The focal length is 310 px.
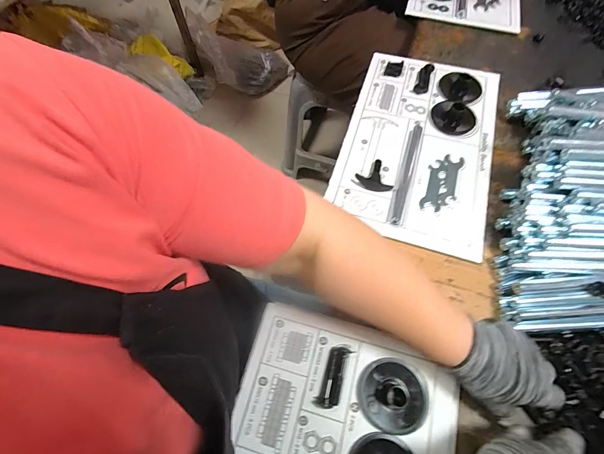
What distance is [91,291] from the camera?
0.160 m

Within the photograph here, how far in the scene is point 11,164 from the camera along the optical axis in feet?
0.425

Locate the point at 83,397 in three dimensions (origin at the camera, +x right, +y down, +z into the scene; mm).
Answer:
(-110, 86, 157)

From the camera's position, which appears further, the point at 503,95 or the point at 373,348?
the point at 503,95

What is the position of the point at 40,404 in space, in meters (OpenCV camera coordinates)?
(-0.120, 0.082, 0.143)

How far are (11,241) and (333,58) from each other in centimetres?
76.9

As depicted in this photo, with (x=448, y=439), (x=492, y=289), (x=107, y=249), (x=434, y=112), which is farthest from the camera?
(x=434, y=112)

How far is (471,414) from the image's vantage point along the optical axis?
347mm

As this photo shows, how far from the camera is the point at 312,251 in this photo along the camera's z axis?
265 millimetres

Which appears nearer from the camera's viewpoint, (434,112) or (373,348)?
(373,348)

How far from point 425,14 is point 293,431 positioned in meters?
0.789

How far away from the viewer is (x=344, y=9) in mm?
715

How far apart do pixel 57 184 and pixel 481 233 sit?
1.515ft

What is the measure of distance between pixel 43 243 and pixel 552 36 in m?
0.888

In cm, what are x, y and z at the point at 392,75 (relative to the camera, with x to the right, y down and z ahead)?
(16.7, -27.7, 57.2)

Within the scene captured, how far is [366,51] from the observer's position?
71.1 centimetres

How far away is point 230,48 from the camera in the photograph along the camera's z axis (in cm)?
164.3

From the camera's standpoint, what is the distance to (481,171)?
476 millimetres

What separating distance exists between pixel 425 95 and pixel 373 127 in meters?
0.122

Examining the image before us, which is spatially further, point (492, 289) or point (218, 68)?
point (218, 68)

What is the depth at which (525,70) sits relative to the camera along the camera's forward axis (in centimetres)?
58.9

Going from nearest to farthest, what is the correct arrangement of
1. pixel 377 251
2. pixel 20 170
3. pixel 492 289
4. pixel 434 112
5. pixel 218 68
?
1. pixel 20 170
2. pixel 377 251
3. pixel 492 289
4. pixel 434 112
5. pixel 218 68

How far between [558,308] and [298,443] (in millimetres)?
327
